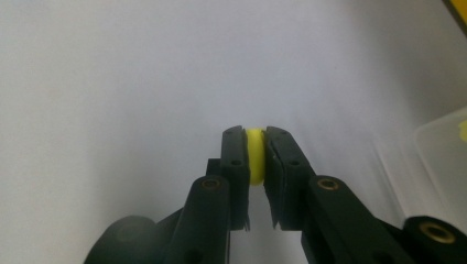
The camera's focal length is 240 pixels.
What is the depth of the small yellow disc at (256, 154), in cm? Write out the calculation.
Actual size ≈ 2.3 cm
Endpoints: (254, 129), (259, 184)
Size in pixels = √((259 - 254)² + (184 - 129)²) = 55 px
Depth = focal length × actual size / size in pixels = 240 × 2.3 / 55 = 10.0 cm
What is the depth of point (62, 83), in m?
0.149
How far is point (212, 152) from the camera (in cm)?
13.5
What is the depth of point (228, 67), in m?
0.150
